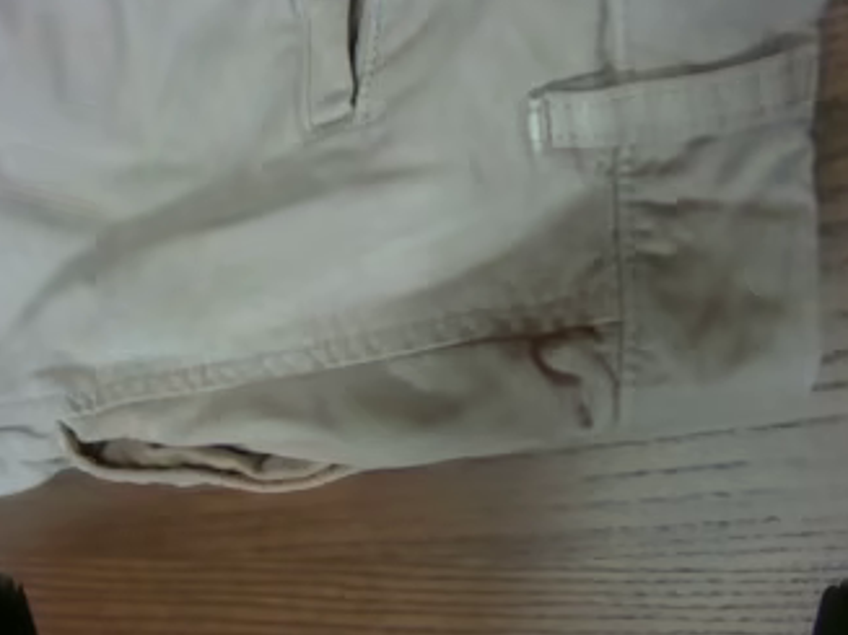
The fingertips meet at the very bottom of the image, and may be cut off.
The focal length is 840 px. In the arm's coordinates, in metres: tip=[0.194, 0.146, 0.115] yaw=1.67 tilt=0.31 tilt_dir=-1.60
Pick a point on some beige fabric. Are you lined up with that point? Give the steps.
Beige fabric: at (239, 167)
Spot straight below the gripper: (552, 328)
Error right in the picture ≈ -0.088 m
Error up in the picture ≈ 0.020 m
Picture right, in the arm's axes = (cos(yaw), sin(yaw)) = (cos(1.67), sin(1.67)) = (-0.099, 0.995)
Picture up, in the arm's axes = (-sin(yaw), cos(yaw)) = (-0.995, -0.099)
Move = error right × picture right + error up × picture up = -0.088 × (-0.099, 0.995) + 0.020 × (-0.995, -0.099) = (-0.011, -0.090) m
Goal = tip + move = (0.194, 0.146) + (-0.011, -0.090) = (0.183, 0.056) m
Length of the move = √((-0.011)² + (-0.090)²) = 0.091 m
Lined up (within 0.02 m)? 0.091 ≥ 0.02, so no
